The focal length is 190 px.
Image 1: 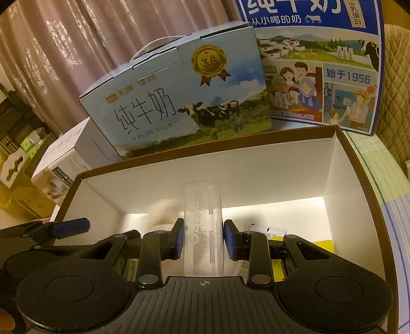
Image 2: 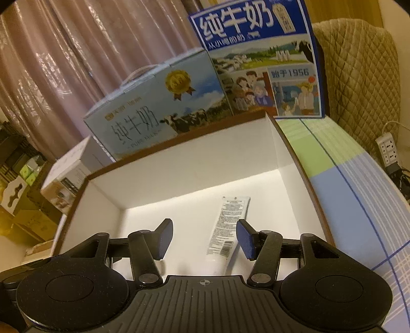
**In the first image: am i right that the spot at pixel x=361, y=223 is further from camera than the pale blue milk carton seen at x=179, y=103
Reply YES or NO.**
NO

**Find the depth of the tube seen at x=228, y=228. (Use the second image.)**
The camera is 26.1 cm from the tube seen at x=228, y=228.

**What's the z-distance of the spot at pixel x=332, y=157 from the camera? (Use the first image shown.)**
Depth: 16.7 cm.

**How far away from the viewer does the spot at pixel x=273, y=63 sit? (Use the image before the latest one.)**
The depth is 26.3 cm.

